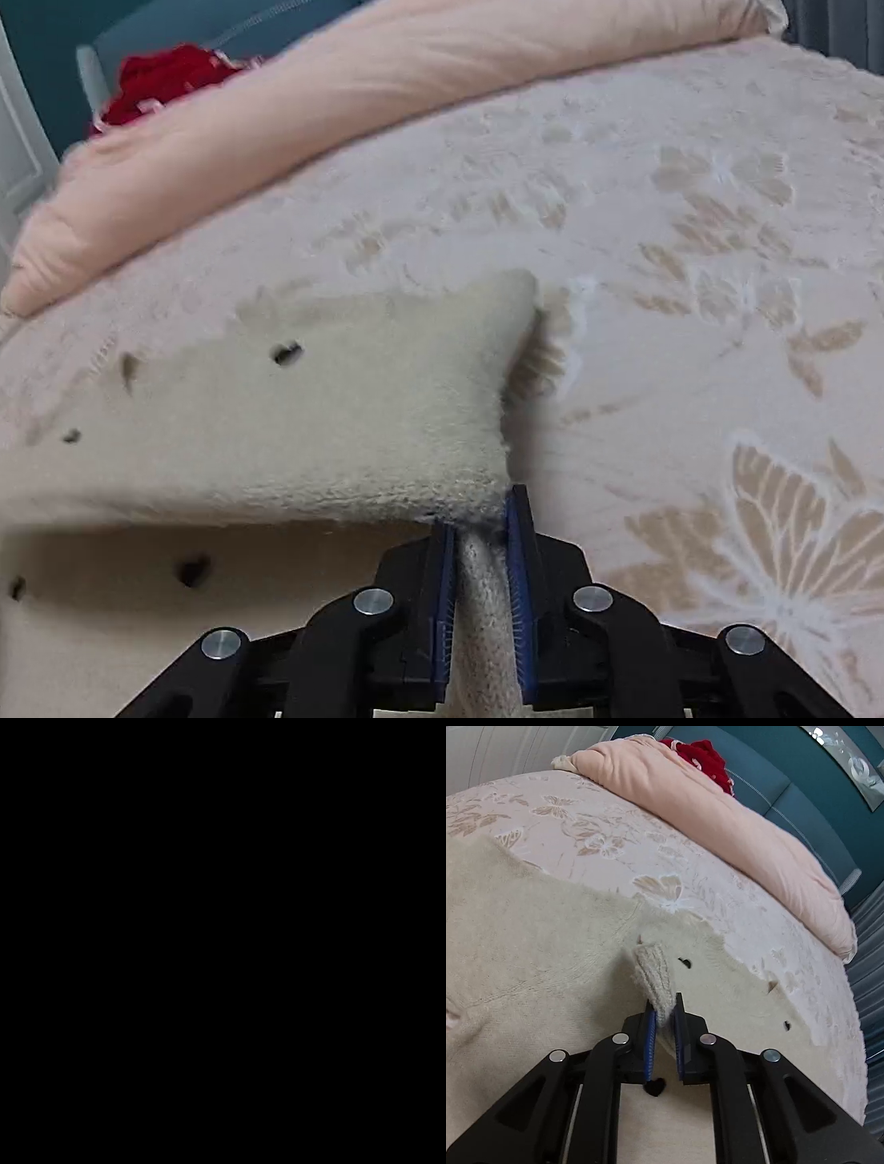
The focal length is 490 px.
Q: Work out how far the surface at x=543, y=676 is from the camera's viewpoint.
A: 6.1 cm
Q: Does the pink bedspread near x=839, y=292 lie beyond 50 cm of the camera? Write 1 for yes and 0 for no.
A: 0
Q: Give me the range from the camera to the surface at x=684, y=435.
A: 18.6 cm
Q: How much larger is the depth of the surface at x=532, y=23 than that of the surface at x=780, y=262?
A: 46.8 cm
